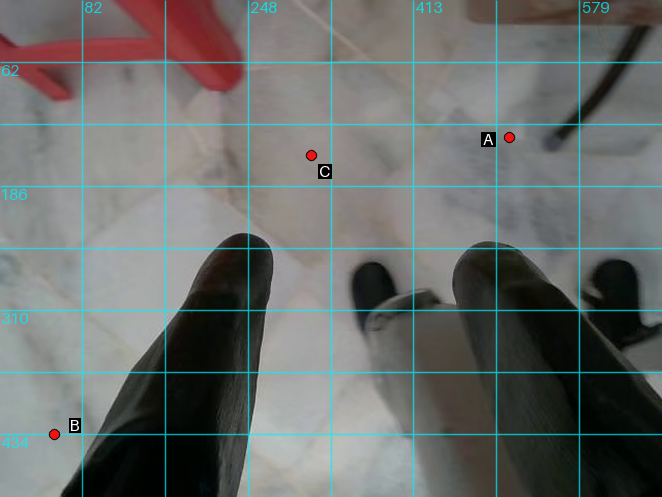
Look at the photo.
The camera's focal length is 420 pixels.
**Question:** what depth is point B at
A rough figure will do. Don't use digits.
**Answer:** Seventy-one centimetres.

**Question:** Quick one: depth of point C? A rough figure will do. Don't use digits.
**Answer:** Sixty-seven centimetres.

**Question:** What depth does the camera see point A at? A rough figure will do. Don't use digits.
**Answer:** Sixty-four centimetres.

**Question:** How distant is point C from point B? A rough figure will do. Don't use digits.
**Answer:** Sixty-three centimetres.

